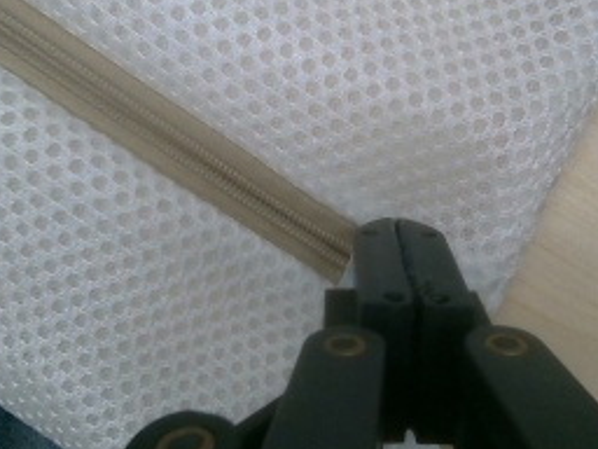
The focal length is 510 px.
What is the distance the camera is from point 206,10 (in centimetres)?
11.1

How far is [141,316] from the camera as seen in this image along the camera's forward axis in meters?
0.10

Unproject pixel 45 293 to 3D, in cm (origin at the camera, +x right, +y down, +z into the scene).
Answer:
(-4.9, 1.3, 10.3)

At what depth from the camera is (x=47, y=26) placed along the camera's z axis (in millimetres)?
118

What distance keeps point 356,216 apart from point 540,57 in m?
0.05

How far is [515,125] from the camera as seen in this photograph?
9.7 cm

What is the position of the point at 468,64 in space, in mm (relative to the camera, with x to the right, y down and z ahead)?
(34, -32, 99)

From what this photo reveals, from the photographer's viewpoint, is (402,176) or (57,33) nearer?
(402,176)

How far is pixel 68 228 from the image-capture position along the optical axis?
0.333ft

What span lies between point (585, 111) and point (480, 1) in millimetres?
31

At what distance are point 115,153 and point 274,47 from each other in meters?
0.04

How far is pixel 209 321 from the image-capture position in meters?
0.10

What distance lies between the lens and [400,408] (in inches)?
2.72

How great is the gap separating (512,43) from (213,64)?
0.06 m

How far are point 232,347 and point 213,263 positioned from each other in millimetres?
16

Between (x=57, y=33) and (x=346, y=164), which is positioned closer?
(x=346, y=164)

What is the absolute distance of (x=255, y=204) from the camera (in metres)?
0.10

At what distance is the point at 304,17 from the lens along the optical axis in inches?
4.23

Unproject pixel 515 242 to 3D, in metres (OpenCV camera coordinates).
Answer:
(0.043, 0.003, 0.097)
